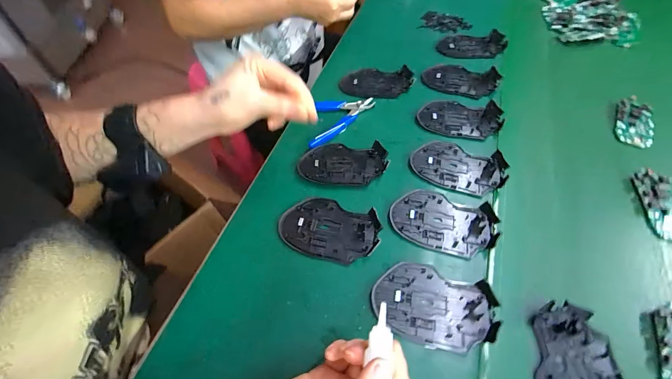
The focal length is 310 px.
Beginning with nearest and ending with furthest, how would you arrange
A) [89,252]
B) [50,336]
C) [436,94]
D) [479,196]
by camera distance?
1. [50,336]
2. [89,252]
3. [479,196]
4. [436,94]

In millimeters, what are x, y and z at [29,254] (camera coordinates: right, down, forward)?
(-185, 39, 184)

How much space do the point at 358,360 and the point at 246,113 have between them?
9.73 inches

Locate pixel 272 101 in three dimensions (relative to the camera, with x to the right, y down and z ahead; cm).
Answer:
(-6.3, -8.8, 30.5)

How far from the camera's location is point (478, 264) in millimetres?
324

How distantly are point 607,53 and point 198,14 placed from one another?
750 millimetres

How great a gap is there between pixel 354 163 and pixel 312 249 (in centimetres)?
13.0

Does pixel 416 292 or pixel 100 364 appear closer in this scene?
pixel 100 364

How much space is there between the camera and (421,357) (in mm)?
280

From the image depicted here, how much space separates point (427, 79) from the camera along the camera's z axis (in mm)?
504

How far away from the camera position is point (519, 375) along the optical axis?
278 millimetres

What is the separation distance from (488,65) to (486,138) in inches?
6.68

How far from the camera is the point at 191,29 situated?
1.933 ft

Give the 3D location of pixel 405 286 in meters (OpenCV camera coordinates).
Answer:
(0.071, 0.100, 0.314)

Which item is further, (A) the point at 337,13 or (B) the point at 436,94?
(A) the point at 337,13

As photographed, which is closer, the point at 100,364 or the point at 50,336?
the point at 50,336

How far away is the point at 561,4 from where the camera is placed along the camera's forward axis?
0.635 metres

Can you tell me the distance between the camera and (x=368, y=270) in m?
0.327

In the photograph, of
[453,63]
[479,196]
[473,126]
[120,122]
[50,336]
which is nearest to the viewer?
[50,336]

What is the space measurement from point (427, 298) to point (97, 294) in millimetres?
280

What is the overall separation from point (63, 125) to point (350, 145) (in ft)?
1.069

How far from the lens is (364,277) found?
12.77 inches

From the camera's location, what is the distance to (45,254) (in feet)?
0.629
